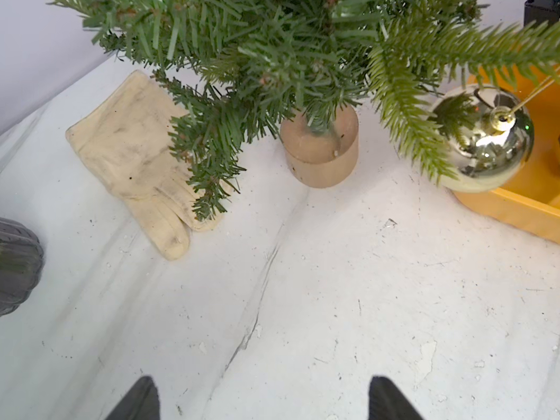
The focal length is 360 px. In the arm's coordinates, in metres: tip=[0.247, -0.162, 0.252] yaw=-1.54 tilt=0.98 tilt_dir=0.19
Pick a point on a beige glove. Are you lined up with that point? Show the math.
Beige glove: at (119, 140)
Spot straight below the gripper: (332, 400)
Error right in the picture ≈ -0.246 m
Error up in the picture ≈ 0.275 m
Picture right, in the arm's axes = (cos(yaw), sin(yaw)) = (cos(-1.54), sin(-1.54)) = (0.031, -1.000)
Picture up, in the arm's axes = (-sin(yaw), cos(yaw)) = (1.000, 0.031)
Move = error right × picture right + error up × picture up = -0.246 × (0.031, -1.000) + 0.275 × (1.000, 0.031) = (0.267, 0.255) m
Goal = tip + move = (0.247, -0.162) + (0.267, 0.255) = (0.514, 0.093) m
Distance to move = √(0.267² + 0.255²) = 0.369 m
Lined up (within 0.02 m)? 0.369 ≥ 0.02, so no
